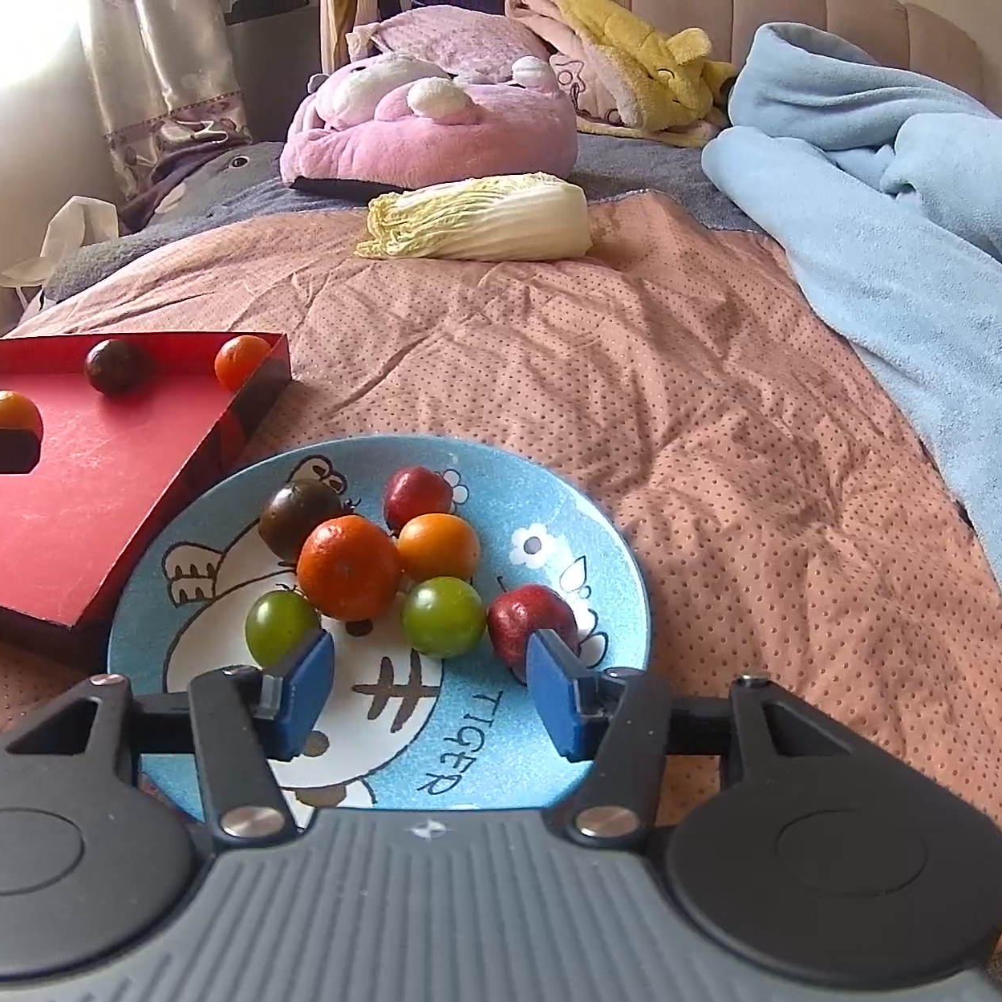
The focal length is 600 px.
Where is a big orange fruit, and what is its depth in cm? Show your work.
Location: (350, 566)
Edge pixels: (333, 618), (366, 519)
Apparent size = √((366 - 333)² + (618 - 519)²) = 104 px
Actual size ≈ 4.0 cm
Depth = focal length · actual size / apparent size = 600 · 4.0 / 104 = 23.1 cm
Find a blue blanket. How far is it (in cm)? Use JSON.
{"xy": [902, 226], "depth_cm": 29.3}
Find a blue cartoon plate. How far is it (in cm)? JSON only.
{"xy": [412, 729], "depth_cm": 20.1}
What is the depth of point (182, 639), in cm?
22.6
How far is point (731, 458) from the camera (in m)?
0.28
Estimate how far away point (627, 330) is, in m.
0.36
